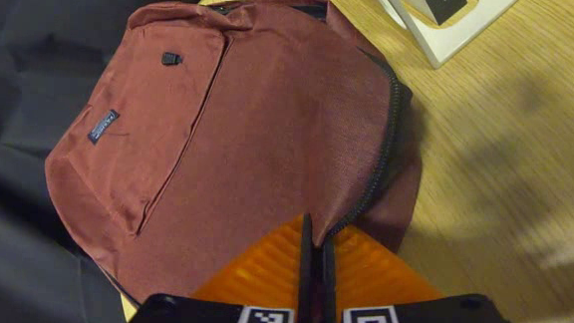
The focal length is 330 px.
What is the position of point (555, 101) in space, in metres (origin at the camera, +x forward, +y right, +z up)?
(0.148, 0.172, 0.032)

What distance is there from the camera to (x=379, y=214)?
171 millimetres

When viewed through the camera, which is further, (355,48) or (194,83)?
(194,83)

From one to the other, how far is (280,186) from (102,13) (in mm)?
535

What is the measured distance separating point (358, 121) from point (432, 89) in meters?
0.102

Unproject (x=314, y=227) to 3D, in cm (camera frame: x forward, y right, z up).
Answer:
(13.8, 1.2, -3.4)

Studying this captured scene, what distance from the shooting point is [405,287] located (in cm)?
9.3

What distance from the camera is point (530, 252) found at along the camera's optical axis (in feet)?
0.482

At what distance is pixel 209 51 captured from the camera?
254mm

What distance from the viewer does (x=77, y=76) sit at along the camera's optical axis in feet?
1.738

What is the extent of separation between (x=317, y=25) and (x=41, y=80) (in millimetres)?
591

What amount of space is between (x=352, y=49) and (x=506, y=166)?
0.130 m

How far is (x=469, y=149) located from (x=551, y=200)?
7.1 cm

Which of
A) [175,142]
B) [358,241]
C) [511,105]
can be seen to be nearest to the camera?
[358,241]

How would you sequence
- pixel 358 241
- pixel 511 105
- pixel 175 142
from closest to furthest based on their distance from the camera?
pixel 358 241 → pixel 511 105 → pixel 175 142

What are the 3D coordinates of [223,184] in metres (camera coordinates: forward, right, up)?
(0.213, -0.043, -0.019)

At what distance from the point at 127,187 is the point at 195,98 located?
12.2 cm

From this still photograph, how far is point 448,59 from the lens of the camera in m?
0.206

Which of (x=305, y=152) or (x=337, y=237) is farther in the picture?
(x=305, y=152)

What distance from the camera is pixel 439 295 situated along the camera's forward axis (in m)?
0.086

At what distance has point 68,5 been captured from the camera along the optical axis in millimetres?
407

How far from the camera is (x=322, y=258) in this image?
116 millimetres
